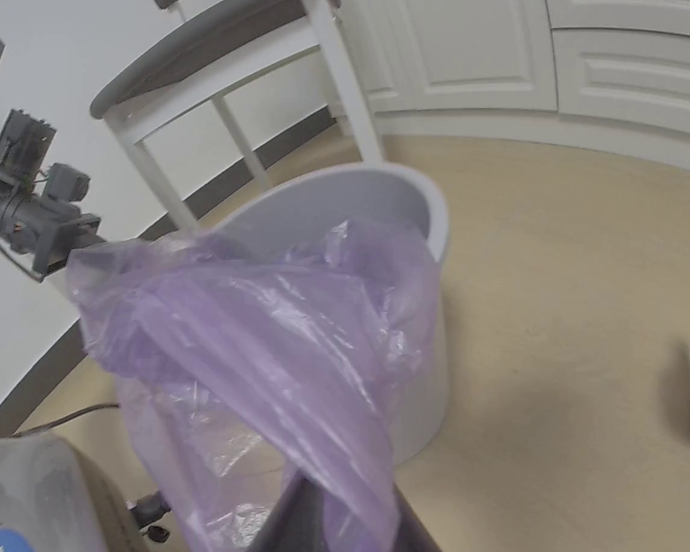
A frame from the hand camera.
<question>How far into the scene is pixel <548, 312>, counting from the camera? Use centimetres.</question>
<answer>Pixel <548, 312> has a depth from the camera of 35.5 centimetres.</answer>
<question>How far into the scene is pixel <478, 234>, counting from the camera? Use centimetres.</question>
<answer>Pixel <478, 234> has a depth from the camera of 50.7 centimetres.</answer>
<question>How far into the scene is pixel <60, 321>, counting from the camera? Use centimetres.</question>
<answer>Pixel <60, 321> has a depth from the camera of 66.6 centimetres.</answer>
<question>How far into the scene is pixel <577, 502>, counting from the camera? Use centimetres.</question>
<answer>Pixel <577, 502> has a depth from the camera of 20.1 centimetres.</answer>
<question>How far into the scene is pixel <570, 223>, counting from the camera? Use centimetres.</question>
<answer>Pixel <570, 223> has a depth from the camera of 44.6 centimetres.</answer>
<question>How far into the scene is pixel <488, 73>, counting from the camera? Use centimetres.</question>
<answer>Pixel <488, 73> has a depth from the camera of 62.5 centimetres.</answer>
